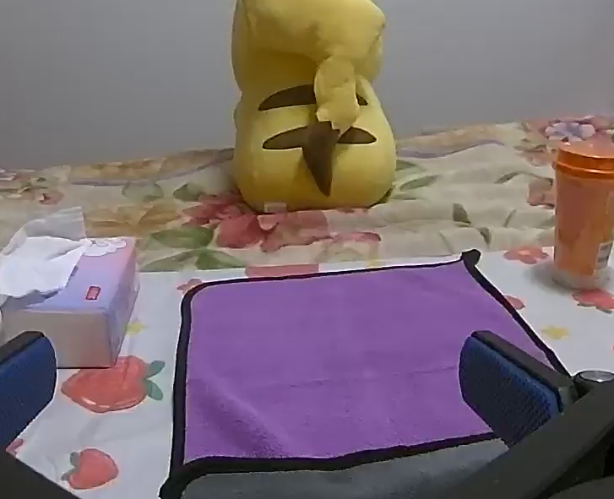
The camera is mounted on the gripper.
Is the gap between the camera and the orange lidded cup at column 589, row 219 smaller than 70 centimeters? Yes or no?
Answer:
yes
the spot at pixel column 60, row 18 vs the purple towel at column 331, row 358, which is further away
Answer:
the spot at pixel column 60, row 18
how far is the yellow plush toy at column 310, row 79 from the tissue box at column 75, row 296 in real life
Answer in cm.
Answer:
48.8 centimeters
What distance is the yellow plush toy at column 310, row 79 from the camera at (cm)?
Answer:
83.2 centimeters
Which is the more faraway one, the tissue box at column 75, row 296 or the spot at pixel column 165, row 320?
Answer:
the spot at pixel column 165, row 320
